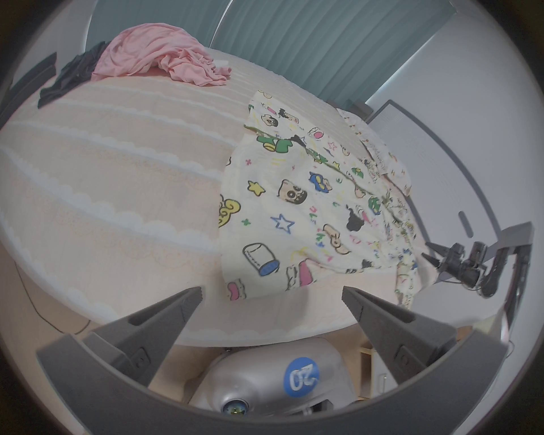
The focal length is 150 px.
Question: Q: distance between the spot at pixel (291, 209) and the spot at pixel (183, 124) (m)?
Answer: roughly 0.192 m

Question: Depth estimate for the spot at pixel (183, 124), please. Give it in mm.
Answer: roughly 165 mm

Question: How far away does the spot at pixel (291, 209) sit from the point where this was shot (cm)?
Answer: roughly 17.3 cm

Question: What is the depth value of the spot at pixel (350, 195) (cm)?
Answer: roughly 28.0 cm

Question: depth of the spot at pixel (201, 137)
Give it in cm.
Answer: roughly 16.9 cm

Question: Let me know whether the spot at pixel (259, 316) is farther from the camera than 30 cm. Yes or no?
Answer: no

